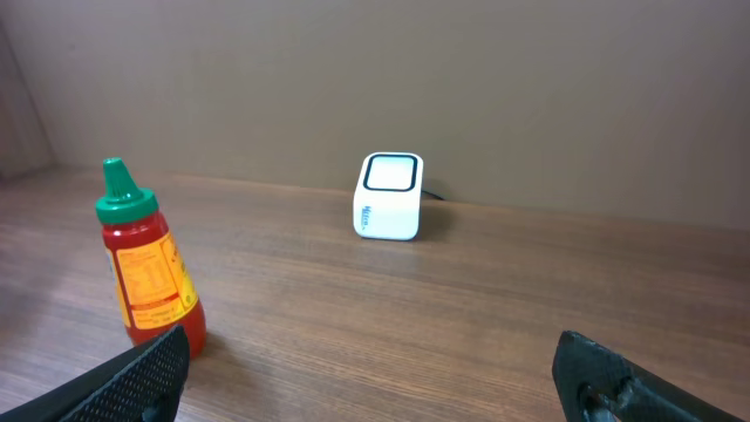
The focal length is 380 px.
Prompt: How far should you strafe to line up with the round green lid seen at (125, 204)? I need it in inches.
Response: left by 7.1

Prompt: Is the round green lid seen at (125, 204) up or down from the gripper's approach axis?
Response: down

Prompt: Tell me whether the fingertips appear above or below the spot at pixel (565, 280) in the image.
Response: below

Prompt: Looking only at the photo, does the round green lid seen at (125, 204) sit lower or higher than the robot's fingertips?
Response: higher

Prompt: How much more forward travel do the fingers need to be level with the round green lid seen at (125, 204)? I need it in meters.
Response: 0.180

